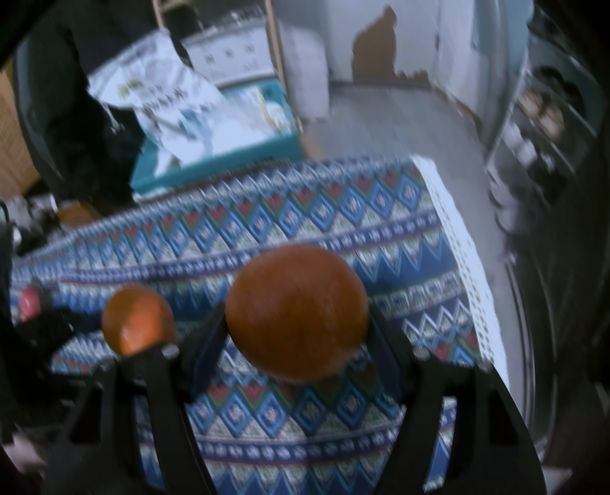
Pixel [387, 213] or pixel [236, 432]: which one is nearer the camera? pixel [236, 432]
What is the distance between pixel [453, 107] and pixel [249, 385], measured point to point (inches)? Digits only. 65.5
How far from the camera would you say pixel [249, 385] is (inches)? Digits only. 7.6
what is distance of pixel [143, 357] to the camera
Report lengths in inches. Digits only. 2.6
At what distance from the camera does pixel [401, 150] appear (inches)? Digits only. 33.4
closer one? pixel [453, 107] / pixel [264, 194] pixel [264, 194]
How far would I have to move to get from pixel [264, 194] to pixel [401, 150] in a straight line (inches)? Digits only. 32.0
